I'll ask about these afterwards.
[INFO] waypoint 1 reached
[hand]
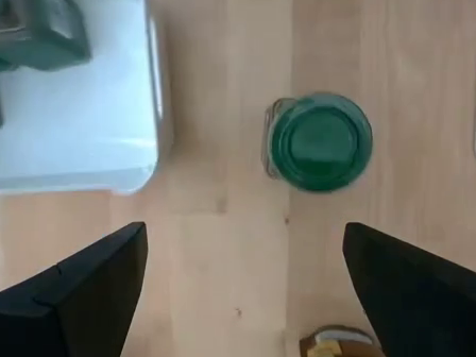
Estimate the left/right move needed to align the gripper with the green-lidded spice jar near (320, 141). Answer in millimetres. Right by 36 millimetres.
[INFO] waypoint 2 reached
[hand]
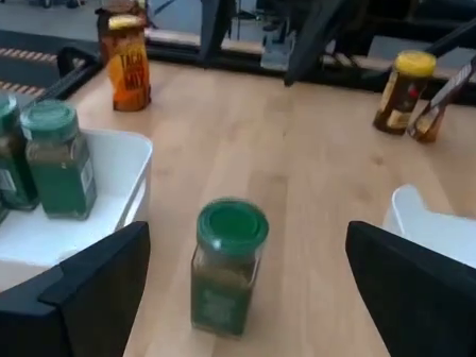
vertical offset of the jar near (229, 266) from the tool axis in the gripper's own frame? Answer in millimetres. Down by 62 millimetres.
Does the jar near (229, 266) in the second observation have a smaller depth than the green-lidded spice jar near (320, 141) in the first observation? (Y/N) N.
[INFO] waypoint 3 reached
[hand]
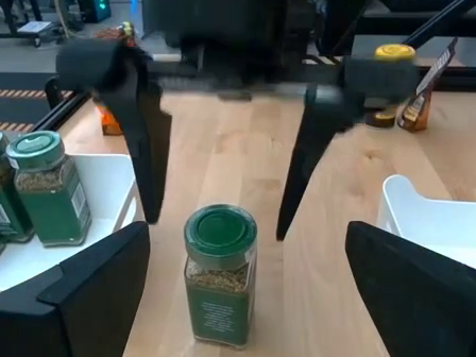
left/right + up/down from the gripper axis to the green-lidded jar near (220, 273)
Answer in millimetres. Left by 7 millimetres; down by 67 millimetres.
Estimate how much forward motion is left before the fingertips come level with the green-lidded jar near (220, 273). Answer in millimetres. About 79 millimetres.
